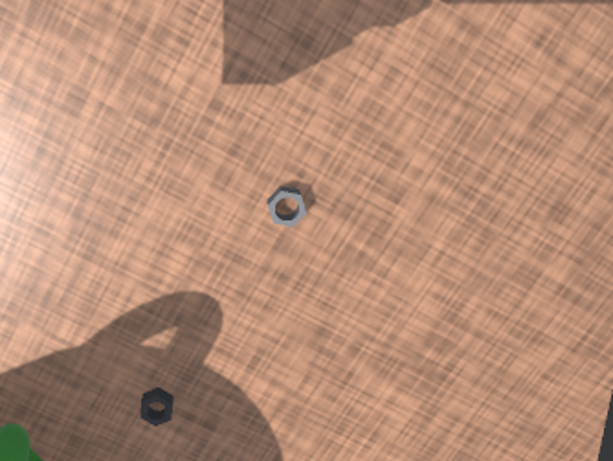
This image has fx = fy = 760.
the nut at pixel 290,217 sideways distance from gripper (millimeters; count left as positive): -17
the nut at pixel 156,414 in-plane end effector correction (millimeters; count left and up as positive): +22, -76
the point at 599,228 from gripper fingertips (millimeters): 154
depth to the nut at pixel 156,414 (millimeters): 237
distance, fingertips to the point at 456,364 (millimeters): 142
